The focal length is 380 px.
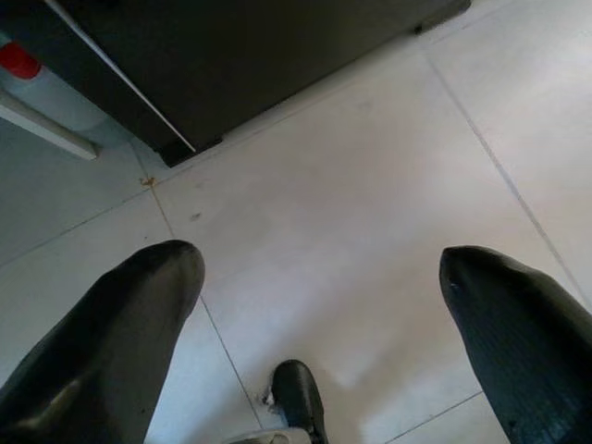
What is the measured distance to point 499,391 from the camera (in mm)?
78

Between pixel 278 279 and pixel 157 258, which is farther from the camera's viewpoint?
pixel 278 279

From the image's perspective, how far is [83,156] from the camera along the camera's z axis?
766 mm

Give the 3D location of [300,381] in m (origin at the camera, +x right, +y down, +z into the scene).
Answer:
(0.008, 0.269, 0.618)

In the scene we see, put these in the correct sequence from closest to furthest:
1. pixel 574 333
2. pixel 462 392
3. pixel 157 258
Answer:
1. pixel 574 333
2. pixel 157 258
3. pixel 462 392

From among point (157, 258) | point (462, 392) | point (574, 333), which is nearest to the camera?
point (574, 333)

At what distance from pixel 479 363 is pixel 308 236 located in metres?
0.622

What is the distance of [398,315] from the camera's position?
0.657 meters

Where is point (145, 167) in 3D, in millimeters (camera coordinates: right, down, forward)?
(-302, -102, 755)

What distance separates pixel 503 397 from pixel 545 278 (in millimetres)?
26

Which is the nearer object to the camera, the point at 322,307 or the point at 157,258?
the point at 157,258

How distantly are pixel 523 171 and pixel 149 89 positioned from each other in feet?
2.213

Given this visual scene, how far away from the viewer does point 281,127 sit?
2.441ft

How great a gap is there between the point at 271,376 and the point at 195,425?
6.15 inches

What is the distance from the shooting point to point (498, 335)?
0.076m

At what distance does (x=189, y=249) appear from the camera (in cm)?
9.9

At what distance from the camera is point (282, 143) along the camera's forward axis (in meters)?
0.738

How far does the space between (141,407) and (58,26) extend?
431 mm

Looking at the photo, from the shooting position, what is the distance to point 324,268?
26.89 inches

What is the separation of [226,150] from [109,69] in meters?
0.305

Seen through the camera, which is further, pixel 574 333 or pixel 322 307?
pixel 322 307

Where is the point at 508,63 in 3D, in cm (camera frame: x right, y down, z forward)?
(43.5, -31.7, 76.0)

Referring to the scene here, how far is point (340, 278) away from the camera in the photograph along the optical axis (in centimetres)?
67.9
